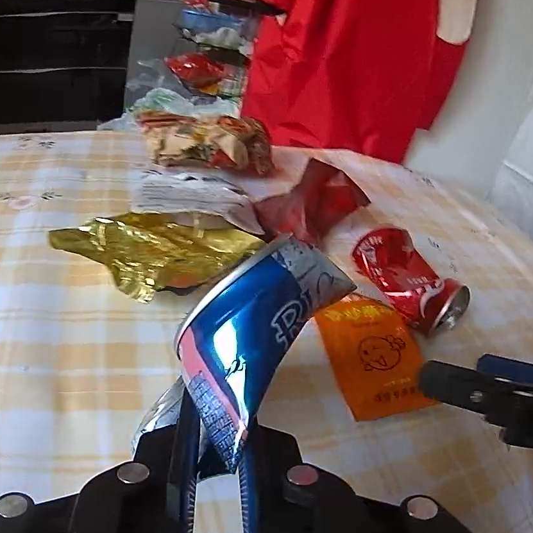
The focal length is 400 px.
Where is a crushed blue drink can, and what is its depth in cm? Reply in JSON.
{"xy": [229, 346], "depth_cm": 9.0}
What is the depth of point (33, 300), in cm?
25.1
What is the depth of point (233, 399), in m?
0.087
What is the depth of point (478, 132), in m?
0.632
